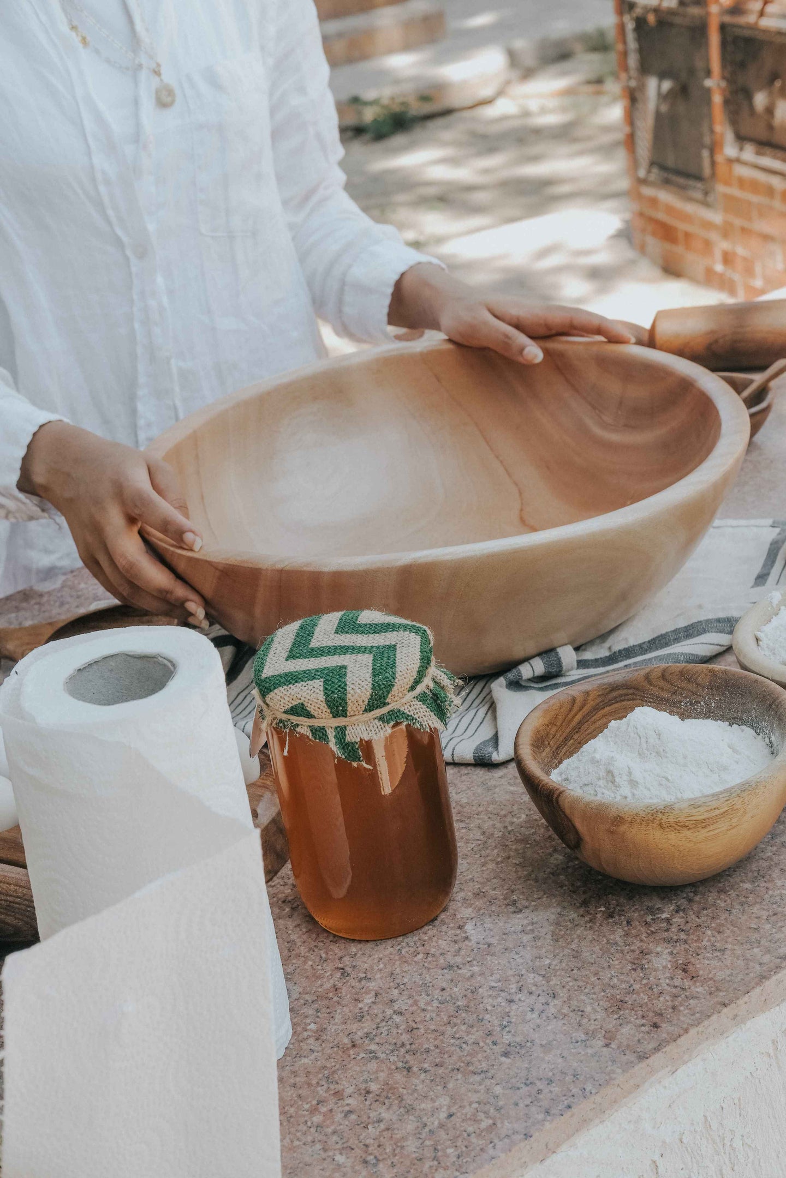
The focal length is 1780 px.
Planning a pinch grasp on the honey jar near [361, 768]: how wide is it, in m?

I'd put it at 0.083m.

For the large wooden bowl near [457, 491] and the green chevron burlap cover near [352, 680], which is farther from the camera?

Looks like the large wooden bowl.

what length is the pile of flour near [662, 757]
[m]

I make the pile of flour near [662, 757] about 0.114m.

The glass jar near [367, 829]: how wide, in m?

Looks like 0.085m.

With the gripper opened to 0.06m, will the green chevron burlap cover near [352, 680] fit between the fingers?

nope

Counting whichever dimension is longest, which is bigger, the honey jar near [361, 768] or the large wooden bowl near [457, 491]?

bigger is the large wooden bowl

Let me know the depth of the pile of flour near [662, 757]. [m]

Its depth is about 0.932m.

